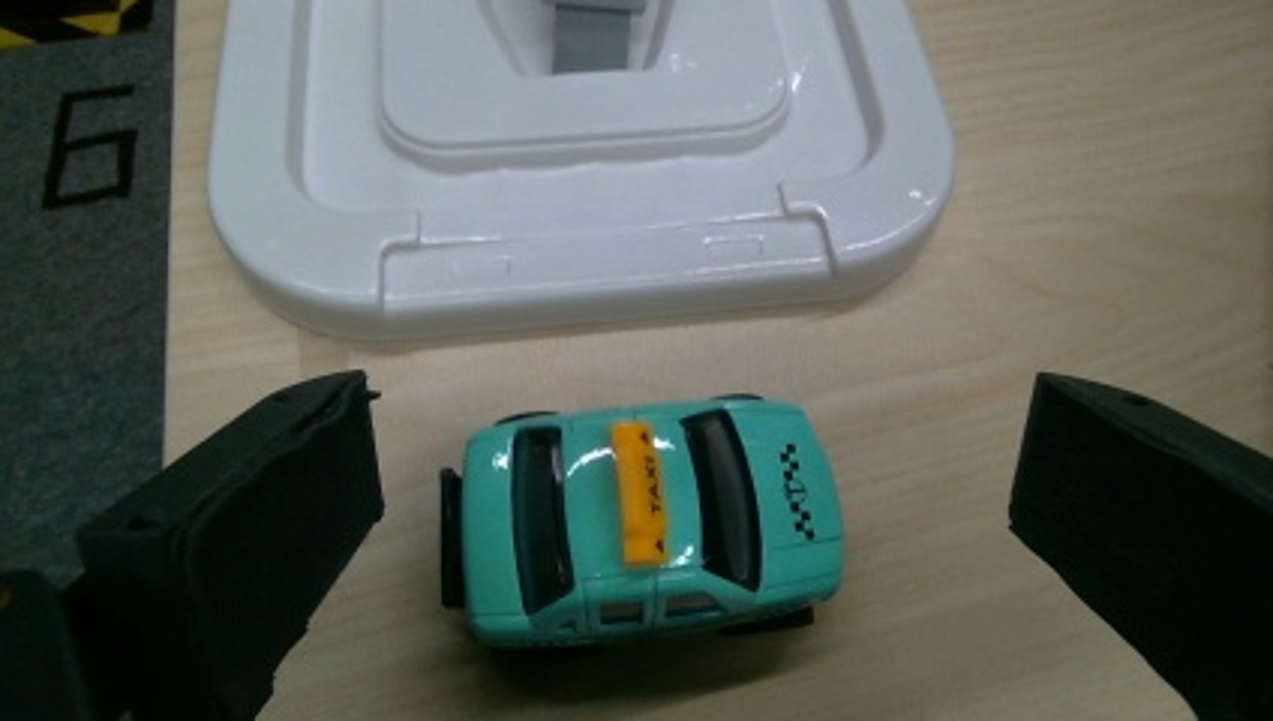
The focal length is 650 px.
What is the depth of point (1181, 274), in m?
0.152
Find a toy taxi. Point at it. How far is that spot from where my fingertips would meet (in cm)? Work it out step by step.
Where the fingertips would meet: pixel (691, 404), depth ≈ 11.4 cm
Toy taxi: pixel (638, 521), depth ≈ 9.0 cm
Ahead = object depth - fingertip depth = 9.0 - 11.4 = -2.4 cm
Right of the fingertips ≈ -0.9 cm
Down from the fingertips ≈ 1.5 cm
Distance = sqrt(ahead^2 + right^2 + down^2) = sqrt((-2.4)^2 + (-0.9)^2 + 1.5^2) = 3.0 cm
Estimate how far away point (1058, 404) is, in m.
0.079
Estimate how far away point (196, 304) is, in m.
0.138
